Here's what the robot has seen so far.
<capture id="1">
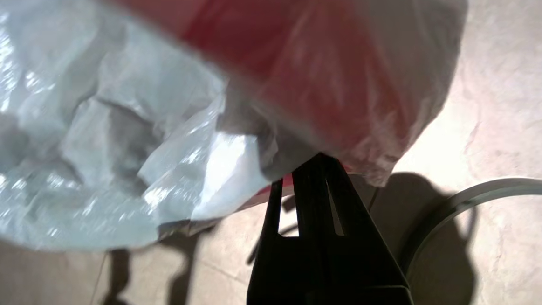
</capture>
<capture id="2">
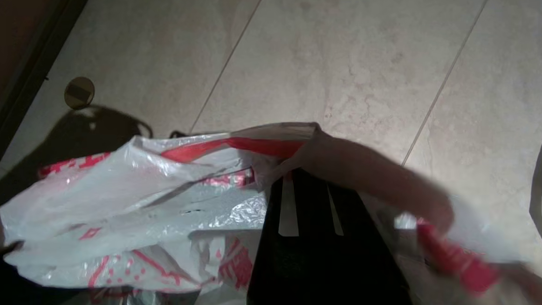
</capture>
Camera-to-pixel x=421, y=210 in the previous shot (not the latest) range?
32.7 cm

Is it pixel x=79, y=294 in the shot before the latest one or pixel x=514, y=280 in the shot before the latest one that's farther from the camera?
Pixel x=79, y=294 in the shot before the latest one

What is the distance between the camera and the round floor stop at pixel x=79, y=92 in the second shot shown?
52.8 cm

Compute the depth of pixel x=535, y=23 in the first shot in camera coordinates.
28.3 cm

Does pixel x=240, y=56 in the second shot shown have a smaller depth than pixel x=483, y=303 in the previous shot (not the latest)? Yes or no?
No

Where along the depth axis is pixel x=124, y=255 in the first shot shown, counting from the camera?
43.5 cm

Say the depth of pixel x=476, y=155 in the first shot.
30.8 cm

